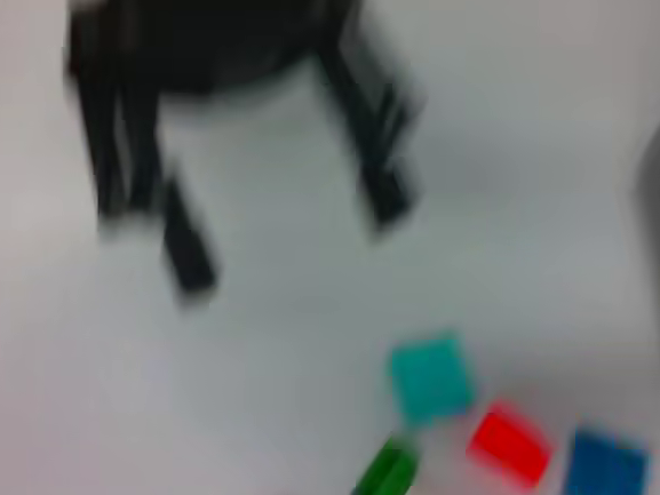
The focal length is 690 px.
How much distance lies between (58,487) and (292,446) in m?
0.095

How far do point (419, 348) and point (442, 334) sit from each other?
0.055ft

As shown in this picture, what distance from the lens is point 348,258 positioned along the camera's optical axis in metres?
0.331

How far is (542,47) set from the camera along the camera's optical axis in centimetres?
39.2

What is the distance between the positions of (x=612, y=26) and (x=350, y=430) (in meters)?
0.275

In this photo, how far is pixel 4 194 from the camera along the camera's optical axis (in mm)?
339

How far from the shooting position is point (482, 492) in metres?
0.286

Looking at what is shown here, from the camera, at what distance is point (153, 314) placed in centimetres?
31.6

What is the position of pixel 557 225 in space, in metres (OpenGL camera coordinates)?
(0.112, 0.011, -0.343)

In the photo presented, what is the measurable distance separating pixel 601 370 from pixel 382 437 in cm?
10.3

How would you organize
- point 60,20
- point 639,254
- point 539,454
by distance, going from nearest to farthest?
point 539,454
point 639,254
point 60,20

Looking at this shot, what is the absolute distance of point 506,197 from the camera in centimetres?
34.9

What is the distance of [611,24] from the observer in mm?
402

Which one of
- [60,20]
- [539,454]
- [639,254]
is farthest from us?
[60,20]

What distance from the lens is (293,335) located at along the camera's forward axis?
0.313 meters

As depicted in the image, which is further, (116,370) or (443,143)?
(443,143)

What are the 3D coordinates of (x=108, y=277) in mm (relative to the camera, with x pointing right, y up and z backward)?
(-103, -14, -323)

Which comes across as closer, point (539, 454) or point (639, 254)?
point (539, 454)

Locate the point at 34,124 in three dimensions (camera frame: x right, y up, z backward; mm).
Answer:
(-151, 63, -357)

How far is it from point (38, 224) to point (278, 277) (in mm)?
118

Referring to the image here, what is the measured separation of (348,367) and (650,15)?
275mm

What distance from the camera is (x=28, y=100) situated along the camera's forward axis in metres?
0.363

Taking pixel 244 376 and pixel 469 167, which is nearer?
pixel 244 376
